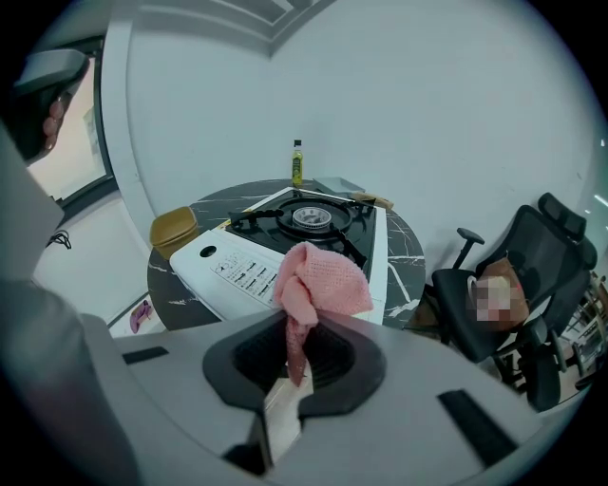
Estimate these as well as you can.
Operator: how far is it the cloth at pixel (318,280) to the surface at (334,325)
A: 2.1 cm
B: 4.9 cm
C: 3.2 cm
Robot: C
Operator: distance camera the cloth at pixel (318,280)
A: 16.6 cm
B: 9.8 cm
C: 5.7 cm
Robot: B
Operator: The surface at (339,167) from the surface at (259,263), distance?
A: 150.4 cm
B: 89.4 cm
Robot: B
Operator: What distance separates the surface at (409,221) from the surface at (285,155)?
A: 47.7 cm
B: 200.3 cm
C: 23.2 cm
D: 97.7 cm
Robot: D
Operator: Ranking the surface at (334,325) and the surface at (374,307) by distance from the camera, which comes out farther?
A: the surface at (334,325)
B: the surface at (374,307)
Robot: B
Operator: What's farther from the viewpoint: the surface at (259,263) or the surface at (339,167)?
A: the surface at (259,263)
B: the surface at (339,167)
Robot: B
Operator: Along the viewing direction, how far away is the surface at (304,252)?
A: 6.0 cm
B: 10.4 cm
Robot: B
